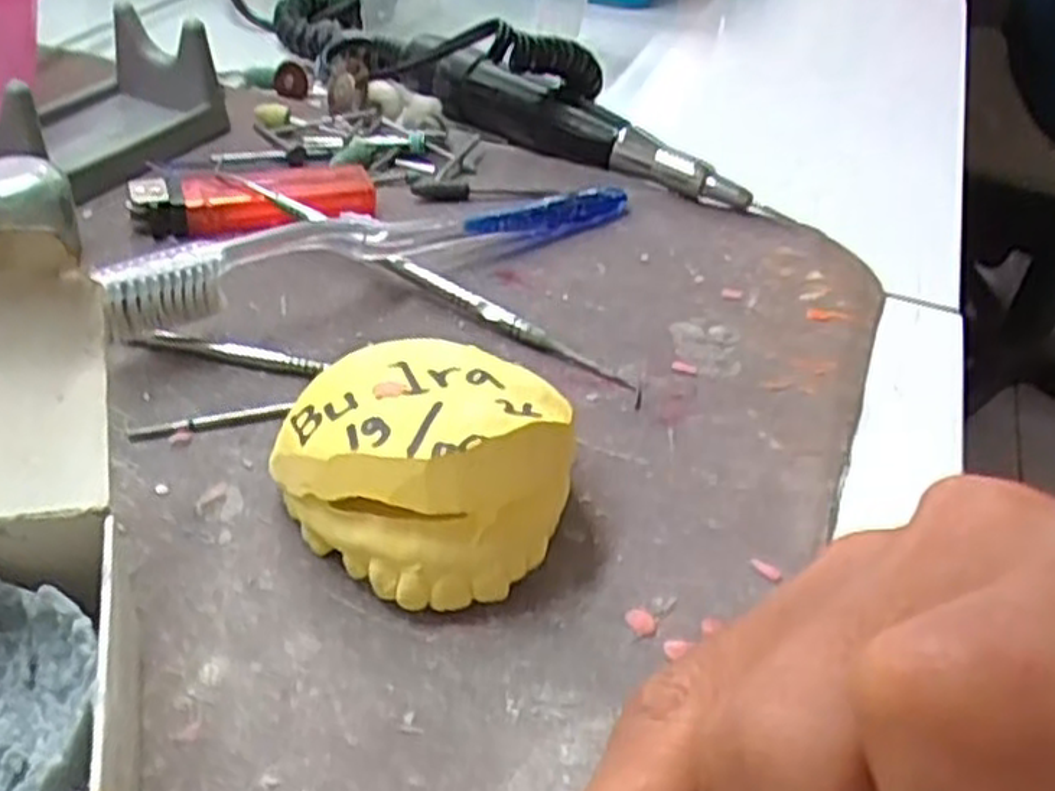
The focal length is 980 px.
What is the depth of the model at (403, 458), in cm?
20.7
